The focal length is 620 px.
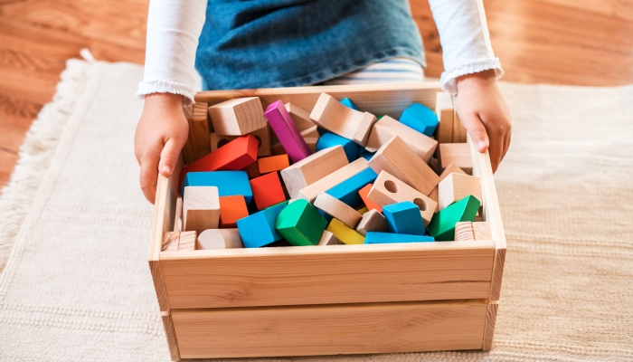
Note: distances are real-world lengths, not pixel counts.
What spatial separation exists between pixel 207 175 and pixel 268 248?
160 mm

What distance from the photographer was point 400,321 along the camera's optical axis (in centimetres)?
74

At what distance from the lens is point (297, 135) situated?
2.75ft

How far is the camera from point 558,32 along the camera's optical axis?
1.46 meters

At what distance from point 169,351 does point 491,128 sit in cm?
50

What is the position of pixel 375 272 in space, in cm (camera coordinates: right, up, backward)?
(6, -10, -68)

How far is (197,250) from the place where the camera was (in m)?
0.67

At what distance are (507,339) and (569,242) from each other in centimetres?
23

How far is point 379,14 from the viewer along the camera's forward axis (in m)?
1.01

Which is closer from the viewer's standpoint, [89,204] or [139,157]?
[139,157]

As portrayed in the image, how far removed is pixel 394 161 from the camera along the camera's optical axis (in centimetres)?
77

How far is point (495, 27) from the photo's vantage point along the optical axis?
148cm

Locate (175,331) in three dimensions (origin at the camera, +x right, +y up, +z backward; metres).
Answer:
(-0.17, -0.18, -0.74)

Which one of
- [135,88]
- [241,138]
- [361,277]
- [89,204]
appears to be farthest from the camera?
[135,88]

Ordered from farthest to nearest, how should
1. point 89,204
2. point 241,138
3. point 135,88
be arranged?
point 135,88 > point 89,204 > point 241,138

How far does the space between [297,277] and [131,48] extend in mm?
929

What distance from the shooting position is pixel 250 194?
77 centimetres

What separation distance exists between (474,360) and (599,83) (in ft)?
2.56

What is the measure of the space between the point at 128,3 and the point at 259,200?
970mm

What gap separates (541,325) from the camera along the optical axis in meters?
0.86

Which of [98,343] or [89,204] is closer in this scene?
[98,343]

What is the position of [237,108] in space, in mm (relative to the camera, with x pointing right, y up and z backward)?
(-103, 95, -807)
